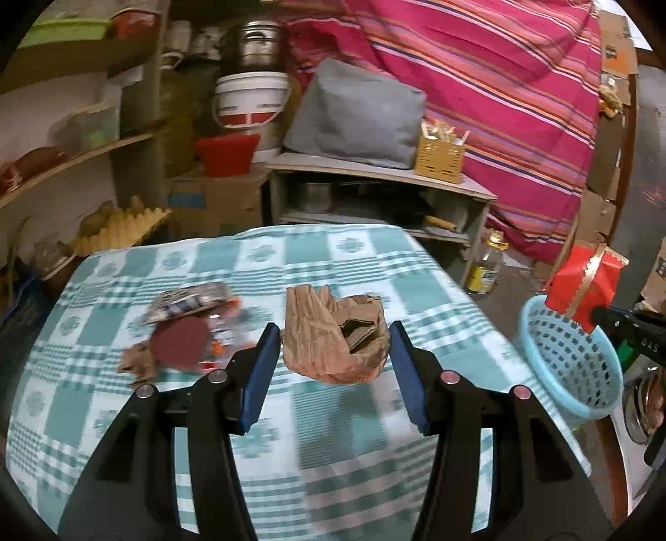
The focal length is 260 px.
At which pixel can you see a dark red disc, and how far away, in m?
(180, 341), 0.233 m

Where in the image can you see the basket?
(570,357)

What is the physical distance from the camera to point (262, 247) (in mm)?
442

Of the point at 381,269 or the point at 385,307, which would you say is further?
the point at 381,269

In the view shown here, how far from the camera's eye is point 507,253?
1348 mm

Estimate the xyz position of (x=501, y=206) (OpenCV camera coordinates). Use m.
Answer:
(0.871, -0.301, 1.098)

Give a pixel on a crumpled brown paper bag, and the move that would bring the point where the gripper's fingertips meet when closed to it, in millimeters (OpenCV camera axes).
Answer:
(333, 333), offset (0, -7, -29)

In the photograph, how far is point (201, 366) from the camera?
0.735ft

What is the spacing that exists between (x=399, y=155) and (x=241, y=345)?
769mm

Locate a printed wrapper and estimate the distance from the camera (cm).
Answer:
(187, 300), 24.7 cm

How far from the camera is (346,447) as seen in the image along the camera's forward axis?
18.2cm

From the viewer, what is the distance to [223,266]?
39.5cm

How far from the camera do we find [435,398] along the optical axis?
0.067 meters

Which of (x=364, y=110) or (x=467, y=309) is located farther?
(x=364, y=110)

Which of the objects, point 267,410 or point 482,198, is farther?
point 482,198

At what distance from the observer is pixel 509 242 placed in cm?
125.6

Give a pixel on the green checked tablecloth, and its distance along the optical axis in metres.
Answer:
[357, 449], 0.180 metres

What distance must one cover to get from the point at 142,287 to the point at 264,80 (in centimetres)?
82.8

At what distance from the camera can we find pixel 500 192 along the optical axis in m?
1.054

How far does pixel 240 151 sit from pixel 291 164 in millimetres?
173

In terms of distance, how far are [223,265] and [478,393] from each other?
405 millimetres

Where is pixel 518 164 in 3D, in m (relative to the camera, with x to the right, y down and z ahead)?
(0.926, -0.499, 0.959)
